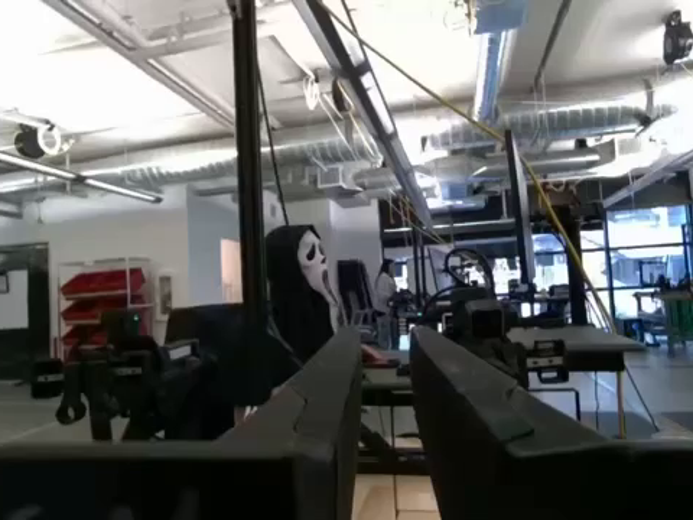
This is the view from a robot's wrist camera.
Is the point at (500, 357) further back in the scene than the point at (508, 84)?
=> nope
What's the additional depth of the point at (51, 117) compared with the point at (361, 75)? In m, please.
=> about 0.93 m
So how far away from us is the point at (158, 84) in this picture? In m, please.
=> about 3.56 m
Quick one: the point at (690, 104) nearer the lens than the point at (638, 23)?
=> nope
The point at (500, 357) and the point at (508, 84): distance? In m, please.
=> about 3.96 m
